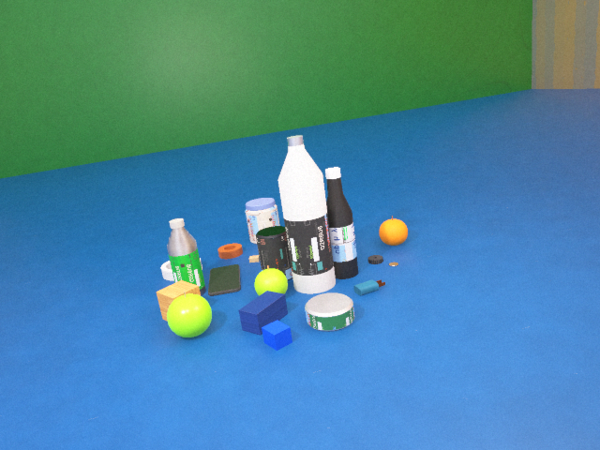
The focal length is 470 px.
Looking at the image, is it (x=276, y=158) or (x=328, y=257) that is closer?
(x=328, y=257)

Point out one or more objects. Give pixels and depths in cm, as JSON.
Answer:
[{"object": "can", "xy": [329, 311], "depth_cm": 80.5}, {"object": "phone", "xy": [224, 280], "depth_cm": 105.9}]

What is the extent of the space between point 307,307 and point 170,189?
155.4 cm

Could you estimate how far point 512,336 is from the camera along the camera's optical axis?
2.414ft

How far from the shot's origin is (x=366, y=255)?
43.94 inches

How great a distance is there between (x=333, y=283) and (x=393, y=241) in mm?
228

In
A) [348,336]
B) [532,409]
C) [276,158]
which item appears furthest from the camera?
[276,158]

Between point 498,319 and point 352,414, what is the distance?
321mm

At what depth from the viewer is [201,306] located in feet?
2.72

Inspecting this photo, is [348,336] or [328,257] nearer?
[348,336]

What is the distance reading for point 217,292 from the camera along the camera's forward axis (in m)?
1.00

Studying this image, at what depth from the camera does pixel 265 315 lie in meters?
0.83

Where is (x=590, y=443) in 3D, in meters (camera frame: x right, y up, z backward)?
(0.310, -0.235, -0.528)

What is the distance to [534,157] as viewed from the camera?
182.7cm

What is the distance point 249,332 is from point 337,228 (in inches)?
11.08

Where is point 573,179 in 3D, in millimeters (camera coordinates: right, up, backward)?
(821, 137, -1480)

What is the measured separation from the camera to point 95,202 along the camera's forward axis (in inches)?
86.15

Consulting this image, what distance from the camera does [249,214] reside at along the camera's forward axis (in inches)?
49.65
